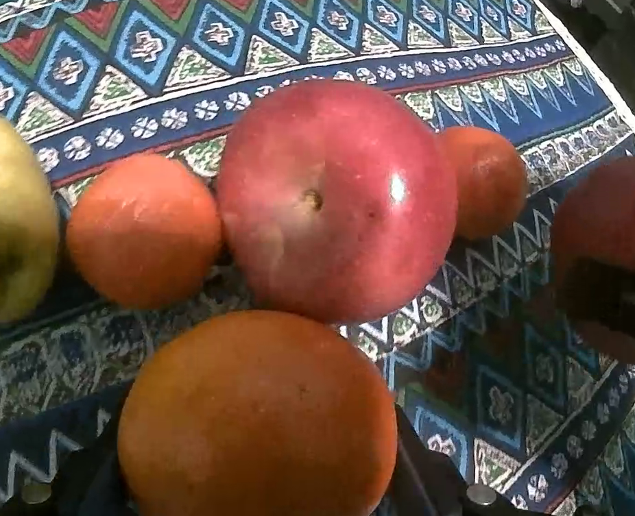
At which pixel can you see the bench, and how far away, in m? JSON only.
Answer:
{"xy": [500, 44], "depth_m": 0.255}

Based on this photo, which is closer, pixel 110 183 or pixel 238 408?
pixel 238 408

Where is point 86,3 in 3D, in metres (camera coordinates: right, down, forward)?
(-0.101, -0.123, 0.149)

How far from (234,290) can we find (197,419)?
0.073 meters

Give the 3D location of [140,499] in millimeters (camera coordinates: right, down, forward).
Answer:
(-36, 50, 71)

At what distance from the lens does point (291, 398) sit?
0.076 metres

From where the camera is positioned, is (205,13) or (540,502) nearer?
(540,502)

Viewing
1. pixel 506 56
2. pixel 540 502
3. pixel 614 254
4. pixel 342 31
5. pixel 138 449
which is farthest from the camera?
pixel 506 56

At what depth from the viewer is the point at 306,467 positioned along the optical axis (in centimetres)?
7.2

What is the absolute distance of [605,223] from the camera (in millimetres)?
102

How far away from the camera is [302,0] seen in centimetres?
20.1

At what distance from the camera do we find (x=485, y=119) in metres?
0.221

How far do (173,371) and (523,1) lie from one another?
0.366 meters

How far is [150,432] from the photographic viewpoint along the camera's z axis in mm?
71

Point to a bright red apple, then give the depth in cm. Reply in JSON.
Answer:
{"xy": [335, 201], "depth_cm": 10.2}

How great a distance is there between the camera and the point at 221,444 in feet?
0.228

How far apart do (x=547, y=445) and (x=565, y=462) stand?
0.014m

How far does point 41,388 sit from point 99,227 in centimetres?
5.9

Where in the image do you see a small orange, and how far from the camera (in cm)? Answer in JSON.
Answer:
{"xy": [143, 232], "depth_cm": 10.3}

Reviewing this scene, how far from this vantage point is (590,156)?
231mm
